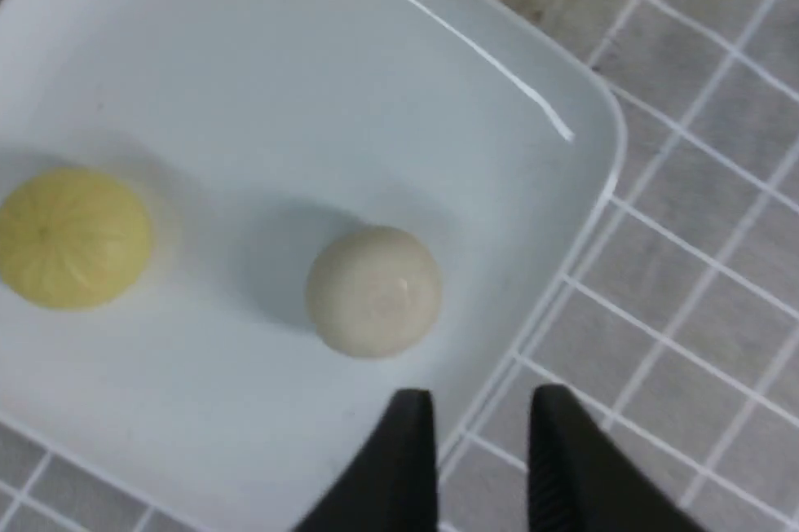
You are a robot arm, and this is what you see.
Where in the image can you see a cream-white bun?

(373, 290)

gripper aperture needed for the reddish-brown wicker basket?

I don't see the reddish-brown wicker basket anywhere in the frame.

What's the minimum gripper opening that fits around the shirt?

The camera can't see the shirt from here.

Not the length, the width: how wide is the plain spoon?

I can't spot any plain spoon.

